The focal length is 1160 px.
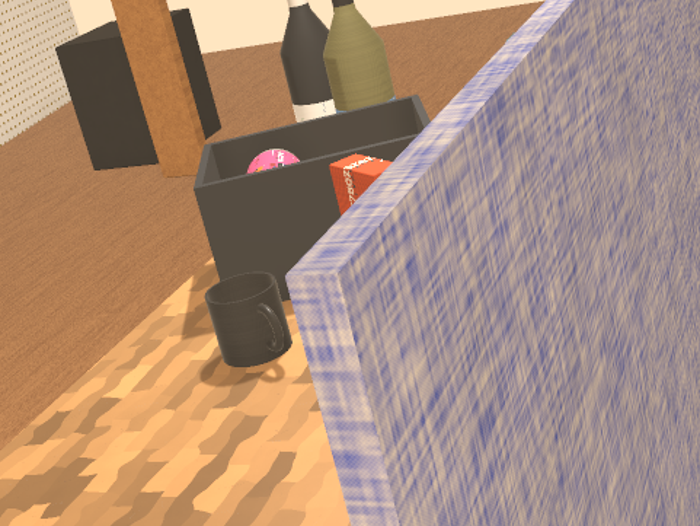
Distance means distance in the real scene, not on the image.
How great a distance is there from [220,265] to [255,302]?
0.566 feet

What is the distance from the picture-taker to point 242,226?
4.678ft

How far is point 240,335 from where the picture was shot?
4.250ft

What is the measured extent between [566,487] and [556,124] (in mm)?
202

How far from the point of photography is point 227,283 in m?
1.353

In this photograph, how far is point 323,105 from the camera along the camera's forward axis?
172.9 cm

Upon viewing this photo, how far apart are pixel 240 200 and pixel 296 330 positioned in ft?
0.573

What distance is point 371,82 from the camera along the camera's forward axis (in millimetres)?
1625

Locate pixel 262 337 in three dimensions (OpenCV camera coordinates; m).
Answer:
(-0.098, 0.083, 1.300)

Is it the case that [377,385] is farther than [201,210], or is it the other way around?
[201,210]

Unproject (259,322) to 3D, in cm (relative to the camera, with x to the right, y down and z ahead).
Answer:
(-10.1, 6.7, 129.3)

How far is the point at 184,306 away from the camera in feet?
4.998

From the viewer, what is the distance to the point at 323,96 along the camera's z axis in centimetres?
172.5

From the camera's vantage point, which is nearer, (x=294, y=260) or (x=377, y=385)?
(x=377, y=385)

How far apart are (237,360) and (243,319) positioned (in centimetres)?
5.4

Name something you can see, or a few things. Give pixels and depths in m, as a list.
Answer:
- mug (249, 321): 1.289 m

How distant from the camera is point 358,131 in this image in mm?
1586
